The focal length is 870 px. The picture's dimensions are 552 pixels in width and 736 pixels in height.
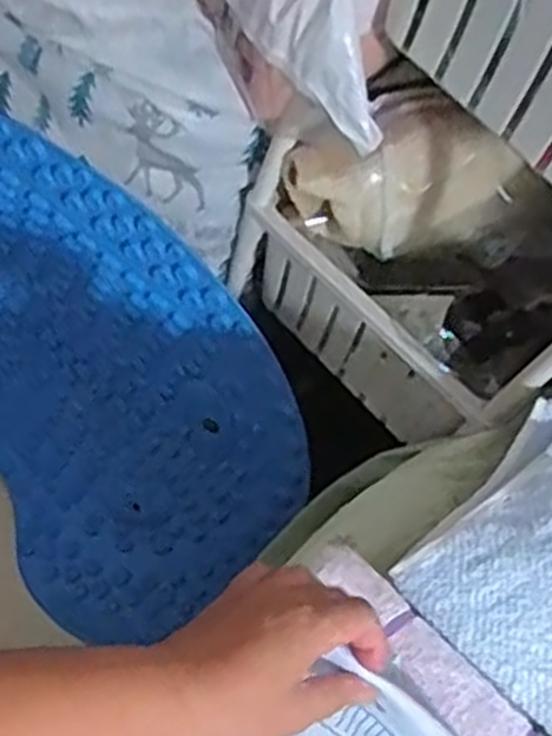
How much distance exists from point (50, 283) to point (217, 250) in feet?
0.610

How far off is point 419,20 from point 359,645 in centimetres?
36.8

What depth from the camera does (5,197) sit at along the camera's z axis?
2.692 feet

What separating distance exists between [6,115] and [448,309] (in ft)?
1.288

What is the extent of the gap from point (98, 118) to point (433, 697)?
0.494 meters

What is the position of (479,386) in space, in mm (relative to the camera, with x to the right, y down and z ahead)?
(148, 20, 695)

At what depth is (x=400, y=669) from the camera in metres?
0.482

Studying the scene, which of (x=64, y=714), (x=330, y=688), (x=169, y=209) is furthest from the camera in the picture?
(x=169, y=209)

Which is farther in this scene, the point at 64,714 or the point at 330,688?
the point at 330,688

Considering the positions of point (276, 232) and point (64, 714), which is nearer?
point (64, 714)

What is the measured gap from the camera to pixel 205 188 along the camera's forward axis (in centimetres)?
73.7

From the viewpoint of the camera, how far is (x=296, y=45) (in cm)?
59.9

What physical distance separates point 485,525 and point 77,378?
1.718ft

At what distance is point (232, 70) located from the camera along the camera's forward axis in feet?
2.170

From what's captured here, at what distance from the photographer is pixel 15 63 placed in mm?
732

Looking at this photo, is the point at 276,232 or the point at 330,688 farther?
the point at 276,232

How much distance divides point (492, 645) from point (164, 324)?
437 mm

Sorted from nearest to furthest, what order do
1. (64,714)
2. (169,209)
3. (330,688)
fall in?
(64,714), (330,688), (169,209)

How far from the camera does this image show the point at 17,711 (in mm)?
301

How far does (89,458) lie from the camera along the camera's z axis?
0.964 m

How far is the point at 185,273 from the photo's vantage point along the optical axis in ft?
2.532

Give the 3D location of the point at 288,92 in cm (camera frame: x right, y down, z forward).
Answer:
(0.3, -17.4, 64.3)

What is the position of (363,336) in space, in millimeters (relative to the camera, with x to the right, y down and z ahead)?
(69, -19, 764)
